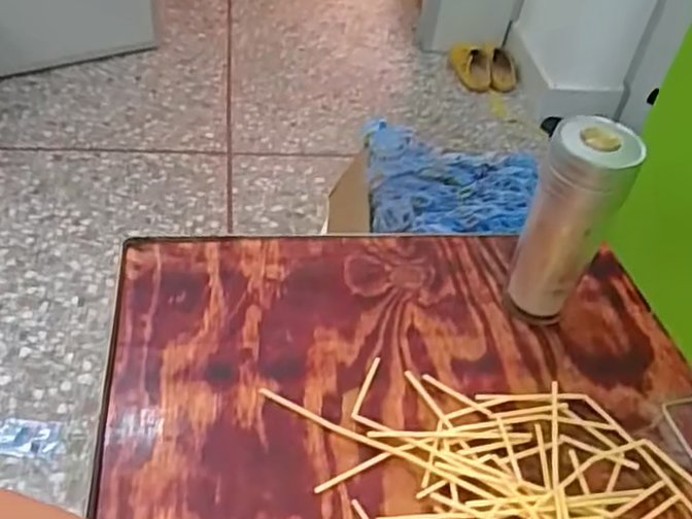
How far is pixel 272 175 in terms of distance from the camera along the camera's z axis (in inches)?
68.67

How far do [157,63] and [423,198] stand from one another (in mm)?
1365

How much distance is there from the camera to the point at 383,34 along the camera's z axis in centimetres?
222.5

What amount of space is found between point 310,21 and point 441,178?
52.06 inches

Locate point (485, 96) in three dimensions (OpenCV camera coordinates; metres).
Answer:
(0.398, -0.465, 2.013)

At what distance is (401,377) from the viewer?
0.585 meters

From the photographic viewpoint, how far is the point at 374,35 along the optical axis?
2235mm

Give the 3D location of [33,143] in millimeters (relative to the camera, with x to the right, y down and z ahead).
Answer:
(-786, -291, 1775)

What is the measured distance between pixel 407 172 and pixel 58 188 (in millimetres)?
952

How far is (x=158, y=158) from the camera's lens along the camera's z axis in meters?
1.731

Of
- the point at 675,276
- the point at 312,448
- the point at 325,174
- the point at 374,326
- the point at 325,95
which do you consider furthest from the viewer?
the point at 325,95

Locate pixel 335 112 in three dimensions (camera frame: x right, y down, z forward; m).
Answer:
(-0.030, -0.406, 1.953)

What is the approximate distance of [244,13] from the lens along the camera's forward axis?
7.777 feet

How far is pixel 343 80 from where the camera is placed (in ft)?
6.811

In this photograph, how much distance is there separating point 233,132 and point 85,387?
2.675 ft

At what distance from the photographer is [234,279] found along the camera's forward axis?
655mm

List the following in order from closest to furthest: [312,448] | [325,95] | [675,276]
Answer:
[312,448], [675,276], [325,95]

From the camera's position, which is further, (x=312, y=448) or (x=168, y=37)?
(x=168, y=37)

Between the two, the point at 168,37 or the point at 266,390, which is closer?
the point at 266,390

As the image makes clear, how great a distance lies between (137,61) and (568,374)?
180.5cm

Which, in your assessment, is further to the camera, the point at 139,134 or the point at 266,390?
the point at 139,134

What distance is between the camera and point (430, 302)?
2.148ft

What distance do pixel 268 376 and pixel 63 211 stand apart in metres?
1.199
